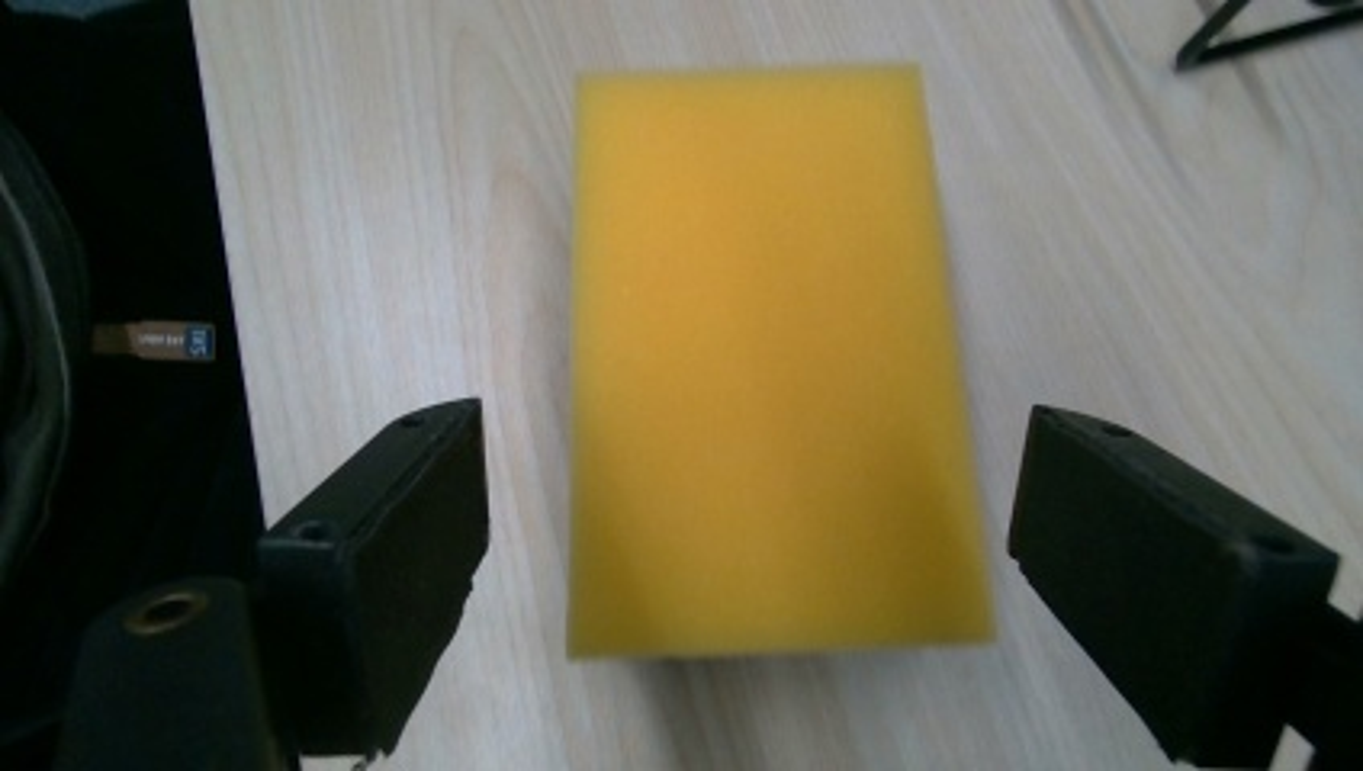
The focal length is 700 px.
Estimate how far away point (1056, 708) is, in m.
0.141
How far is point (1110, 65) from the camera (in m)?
0.177
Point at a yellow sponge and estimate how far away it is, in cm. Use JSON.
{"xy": [773, 351], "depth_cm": 12.5}
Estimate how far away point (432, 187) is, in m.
0.171
